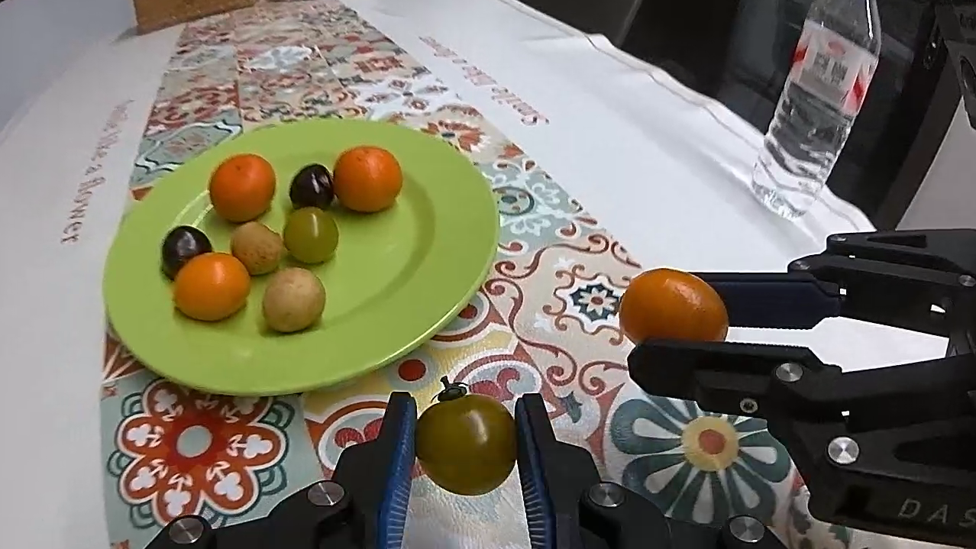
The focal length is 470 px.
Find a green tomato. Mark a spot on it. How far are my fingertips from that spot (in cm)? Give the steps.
Where the fingertips would meet: pixel (464, 409), depth ≈ 13.1 cm
Green tomato: pixel (467, 444), depth ≈ 11.3 cm
Forward = object depth - fingertip depth = 11.3 - 13.1 = -1.8 cm
Right of the fingertips ≈ 0.1 cm
Down from the fingertips ≈ 0.5 cm
Total distance = sqrt(forward^2 + right^2 + down^2) = sqrt((-1.8)^2 + 0.1^2 + 0.5^2) = 1.9 cm
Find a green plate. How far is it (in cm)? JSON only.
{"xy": [439, 258], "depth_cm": 22.6}
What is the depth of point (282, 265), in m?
0.228
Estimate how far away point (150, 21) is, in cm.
64.8
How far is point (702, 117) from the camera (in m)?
0.431
